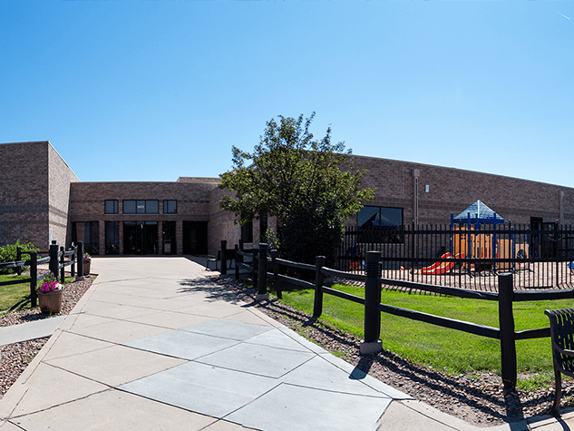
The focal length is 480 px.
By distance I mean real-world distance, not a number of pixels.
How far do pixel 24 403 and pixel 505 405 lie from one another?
4.13 meters

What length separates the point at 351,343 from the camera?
6.60 meters

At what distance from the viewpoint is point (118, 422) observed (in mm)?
3509

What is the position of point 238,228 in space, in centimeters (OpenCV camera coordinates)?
(-285, 71, 2680)

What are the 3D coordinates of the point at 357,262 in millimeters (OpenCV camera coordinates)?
(2106, 1496, 15933)

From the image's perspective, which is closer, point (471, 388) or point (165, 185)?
point (471, 388)

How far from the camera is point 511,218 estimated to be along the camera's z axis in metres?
33.9

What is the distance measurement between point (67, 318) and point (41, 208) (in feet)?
60.1

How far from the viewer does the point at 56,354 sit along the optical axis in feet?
17.4

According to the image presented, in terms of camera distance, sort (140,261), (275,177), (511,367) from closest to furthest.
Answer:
(511,367)
(275,177)
(140,261)

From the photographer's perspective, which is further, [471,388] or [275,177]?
[275,177]

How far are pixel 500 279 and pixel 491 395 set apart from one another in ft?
3.41

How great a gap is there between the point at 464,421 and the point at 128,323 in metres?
5.01

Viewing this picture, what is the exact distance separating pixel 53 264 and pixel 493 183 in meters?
27.8

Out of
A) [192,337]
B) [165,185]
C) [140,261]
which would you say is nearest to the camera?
[192,337]

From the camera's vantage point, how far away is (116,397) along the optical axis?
4025 millimetres

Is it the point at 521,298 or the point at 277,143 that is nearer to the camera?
the point at 521,298

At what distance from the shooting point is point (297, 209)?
571 inches

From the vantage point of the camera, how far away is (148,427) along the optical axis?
346cm

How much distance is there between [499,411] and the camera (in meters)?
4.39

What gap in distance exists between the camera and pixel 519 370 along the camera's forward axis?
5.66 meters

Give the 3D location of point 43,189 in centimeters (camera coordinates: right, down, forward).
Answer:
(-1287, -140, 2335)

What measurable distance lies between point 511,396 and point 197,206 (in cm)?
2885
